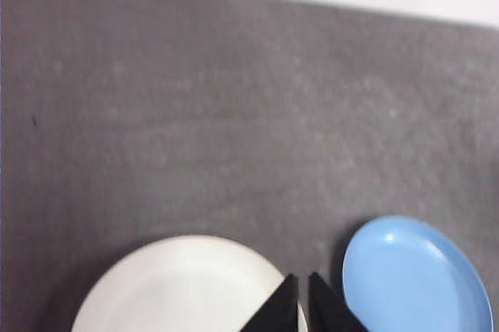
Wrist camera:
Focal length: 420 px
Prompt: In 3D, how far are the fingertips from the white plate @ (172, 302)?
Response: ~0.314 m

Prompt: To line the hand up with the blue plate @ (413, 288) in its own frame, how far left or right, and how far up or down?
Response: right 0.130 m, down 0.222 m

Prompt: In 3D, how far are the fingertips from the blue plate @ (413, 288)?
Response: ~0.415 m

